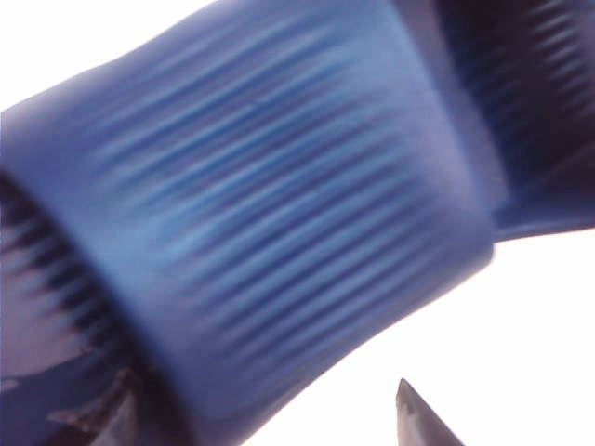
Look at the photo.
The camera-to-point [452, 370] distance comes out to 21.6 cm.
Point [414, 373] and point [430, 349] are 1.5 cm apart.
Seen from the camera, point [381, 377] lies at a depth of 19.3 cm.
